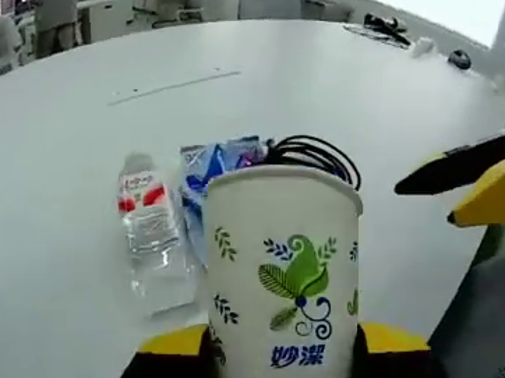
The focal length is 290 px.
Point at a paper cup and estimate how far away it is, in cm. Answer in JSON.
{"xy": [279, 222], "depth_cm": 9.4}
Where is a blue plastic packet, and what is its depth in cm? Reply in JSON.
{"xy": [205, 162], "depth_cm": 30.0}
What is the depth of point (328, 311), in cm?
9.1
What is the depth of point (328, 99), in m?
0.553
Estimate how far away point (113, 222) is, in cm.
26.7
